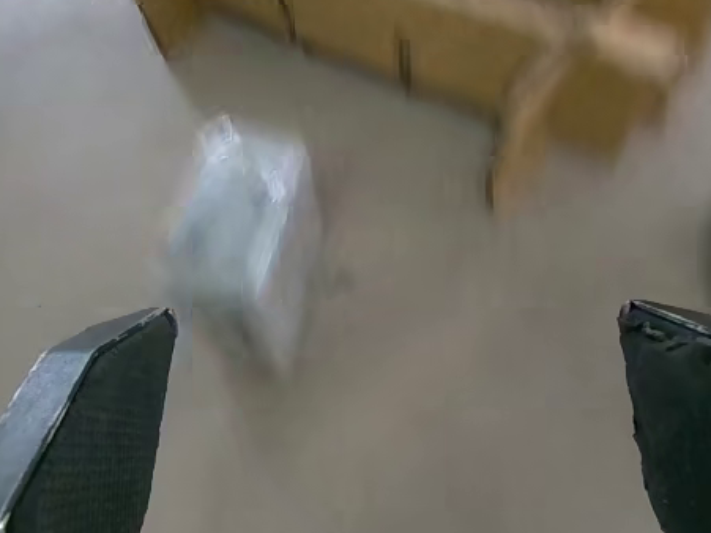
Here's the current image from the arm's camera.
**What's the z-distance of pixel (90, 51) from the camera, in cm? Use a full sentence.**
The range from the camera to pixel (90, 51) is 23.8 cm.

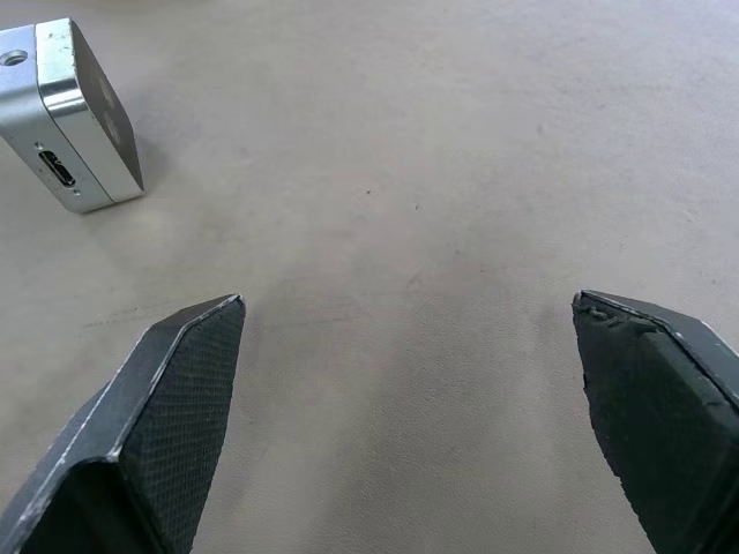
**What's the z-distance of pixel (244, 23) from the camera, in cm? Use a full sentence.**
The range from the camera to pixel (244, 23) is 20.3 cm.

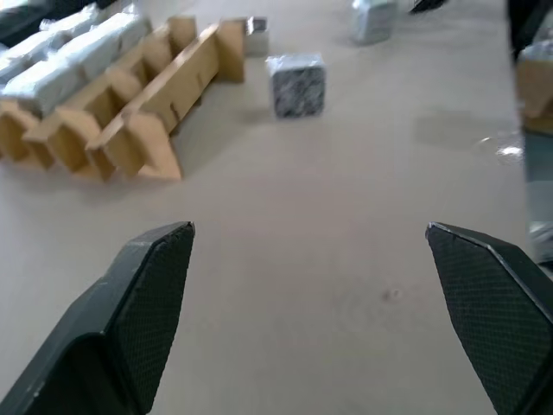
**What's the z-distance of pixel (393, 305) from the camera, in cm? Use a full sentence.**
The range from the camera to pixel (393, 305) is 14.8 cm.

